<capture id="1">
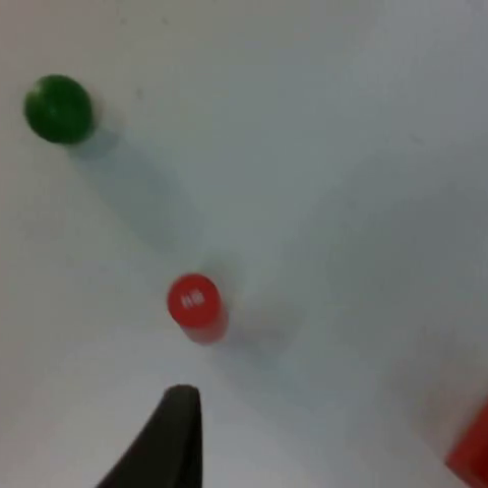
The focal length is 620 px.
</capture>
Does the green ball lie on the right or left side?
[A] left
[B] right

A

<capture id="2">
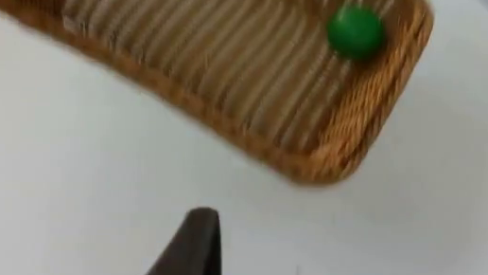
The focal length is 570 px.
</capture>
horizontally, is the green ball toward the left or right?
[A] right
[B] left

A

